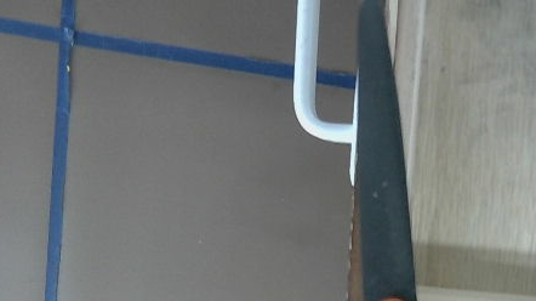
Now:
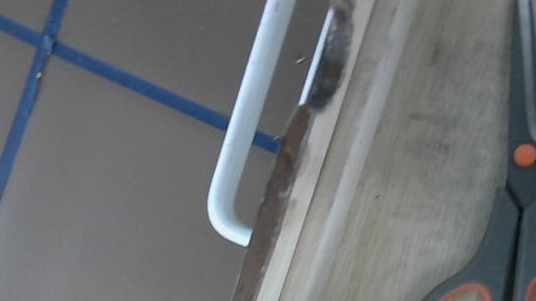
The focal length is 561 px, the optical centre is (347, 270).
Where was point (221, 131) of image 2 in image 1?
[255, 74]
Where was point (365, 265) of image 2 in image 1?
[452, 140]
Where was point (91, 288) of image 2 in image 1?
[172, 261]
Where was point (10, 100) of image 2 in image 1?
[46, 101]
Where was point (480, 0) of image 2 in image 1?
out of view
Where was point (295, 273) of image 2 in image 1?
hidden
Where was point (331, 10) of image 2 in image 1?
out of view
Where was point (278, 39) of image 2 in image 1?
out of view
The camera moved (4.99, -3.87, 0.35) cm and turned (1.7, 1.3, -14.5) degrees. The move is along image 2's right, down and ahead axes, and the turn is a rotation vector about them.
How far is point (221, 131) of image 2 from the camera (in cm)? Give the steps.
Match in image 1: (255, 74)
Lens distortion: small
Without the rotation = (255, 74) rotated by (-1.7, -1.3, 14.5) degrees = (293, 74)
Disparity in x = 293 - 221 = 72 px
Pixels from centre = 293 - 347 = -54 px
Depth = (focal length * move right - pixels from centre * move ahead) / disparity = (561 * 4.99 - (-54) * 0.35) / 72 = (2799.39 - (-18.9)) / 72 = 2818.29 / 72 = 39.1 cm
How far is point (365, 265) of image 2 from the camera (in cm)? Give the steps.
Match in image 1: (452, 140)
Lens distortion: small
Without the rotation = (452, 140) rotated by (-1.7, -1.3, 14.5) degrees = (465, 186)
Disparity in x = 465 - 365 = 100 px
Pixels from centre = 465 - 347 = 118 px
Depth = (focal length * move right - pixels from centre * move ahead) / disparity = (561 * 4.99 - 118 * 0.35) / 100 = (2799.39 - 41.3) / 100 = 2758.09 / 100 = 27.6 cm
